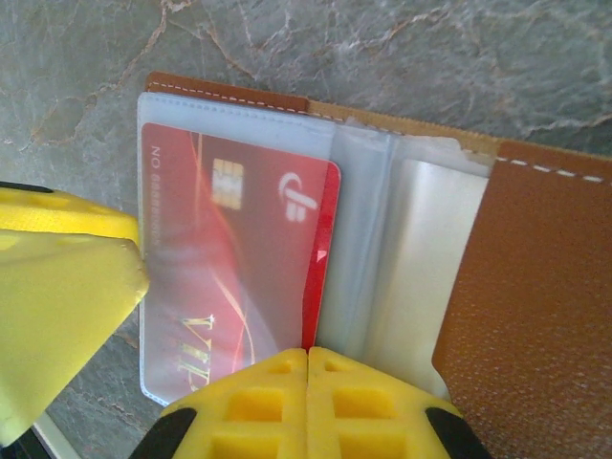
Next target the red credit card @ x=239, y=249: what gripper-frame move gets the fingertips there? Measure in metres. Round it. Leave out the unit. Positive means right and down and forward.

-0.02, -0.03, 0.01

